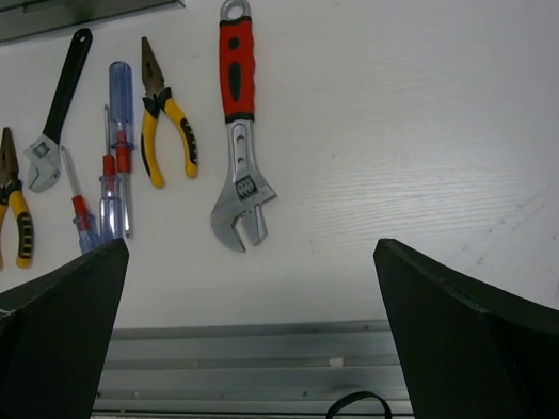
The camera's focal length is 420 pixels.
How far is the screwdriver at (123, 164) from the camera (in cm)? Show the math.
Physical size ≈ 18.3 cm
Edges: (119, 62), (126, 236)
Size in pixels = √((126 − 119)² + (236 − 62)²) = 174 px
Distance = focal length × physical size ÷ size in pixels = 420 × 18.3 ÷ 174 = 44.2 cm
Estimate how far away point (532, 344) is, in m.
0.066
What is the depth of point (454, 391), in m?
0.092
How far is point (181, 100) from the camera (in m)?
0.430
